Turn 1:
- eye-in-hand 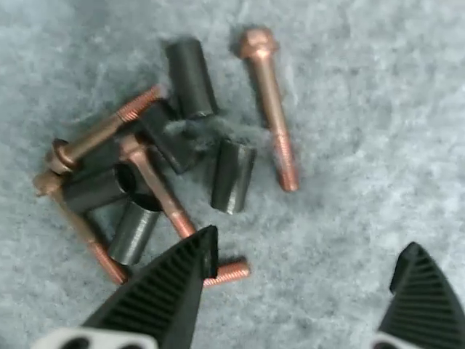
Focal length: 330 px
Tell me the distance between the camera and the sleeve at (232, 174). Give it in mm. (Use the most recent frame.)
153 mm
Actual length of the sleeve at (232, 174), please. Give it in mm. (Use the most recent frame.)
34 mm
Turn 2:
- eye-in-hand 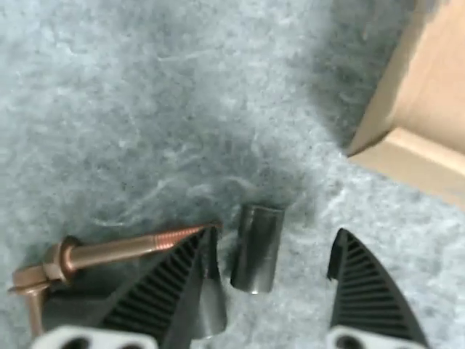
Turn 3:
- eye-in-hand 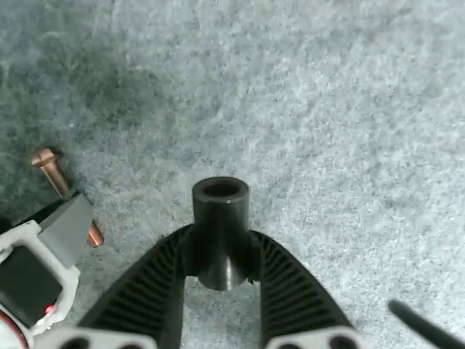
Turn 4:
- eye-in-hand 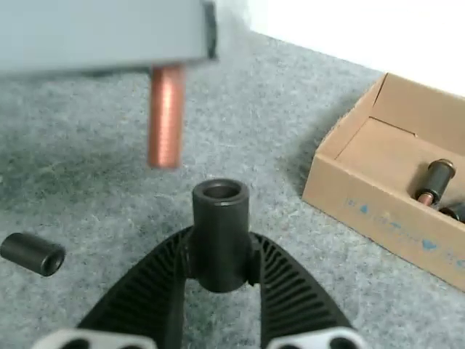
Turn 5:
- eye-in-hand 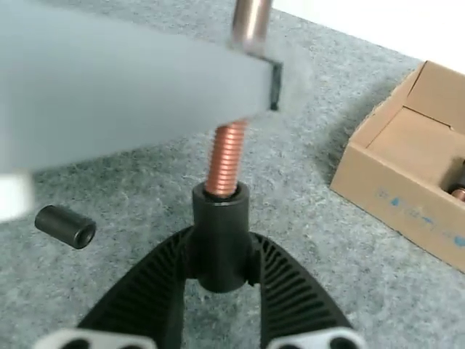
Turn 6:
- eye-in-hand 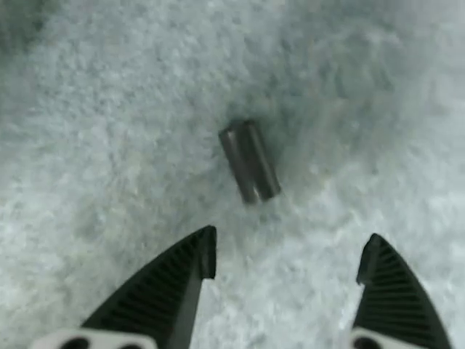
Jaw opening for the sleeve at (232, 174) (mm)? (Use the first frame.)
18 mm
